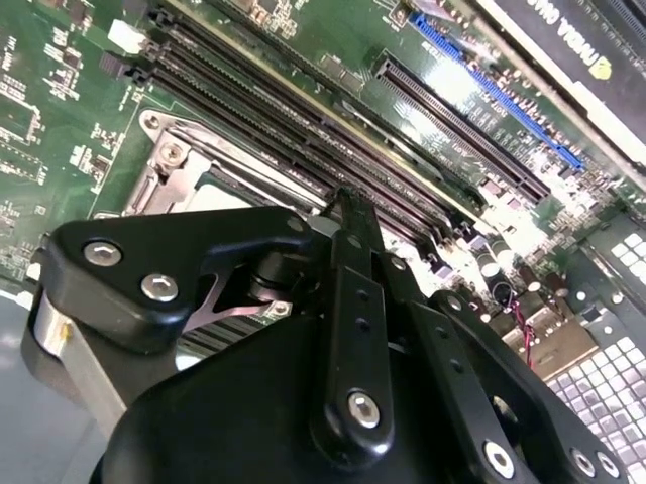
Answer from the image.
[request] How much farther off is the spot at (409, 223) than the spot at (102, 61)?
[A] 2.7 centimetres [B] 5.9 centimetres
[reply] B
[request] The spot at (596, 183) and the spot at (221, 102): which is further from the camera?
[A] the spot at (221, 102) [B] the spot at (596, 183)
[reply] B
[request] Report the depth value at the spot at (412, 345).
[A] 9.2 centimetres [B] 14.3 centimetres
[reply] A
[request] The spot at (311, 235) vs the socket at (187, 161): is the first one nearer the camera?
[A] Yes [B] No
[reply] A
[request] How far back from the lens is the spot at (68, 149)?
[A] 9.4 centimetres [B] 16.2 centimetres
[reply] B
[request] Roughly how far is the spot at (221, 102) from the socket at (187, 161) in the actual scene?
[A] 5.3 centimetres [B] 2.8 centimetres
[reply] B
